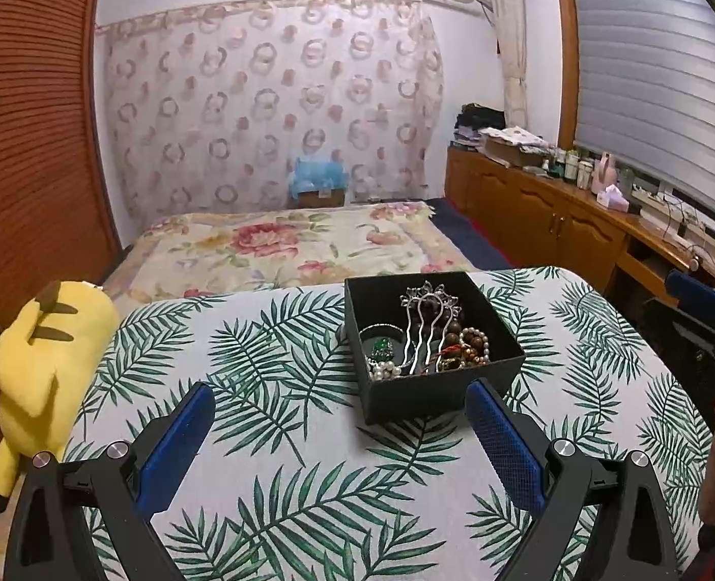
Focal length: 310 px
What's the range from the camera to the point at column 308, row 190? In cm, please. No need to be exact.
192

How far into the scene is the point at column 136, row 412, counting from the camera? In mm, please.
214

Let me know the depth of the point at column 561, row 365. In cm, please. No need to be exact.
28

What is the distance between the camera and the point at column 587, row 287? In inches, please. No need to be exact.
16

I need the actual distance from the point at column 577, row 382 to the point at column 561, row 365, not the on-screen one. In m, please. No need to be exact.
0.03

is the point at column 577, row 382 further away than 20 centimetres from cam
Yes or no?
Yes.

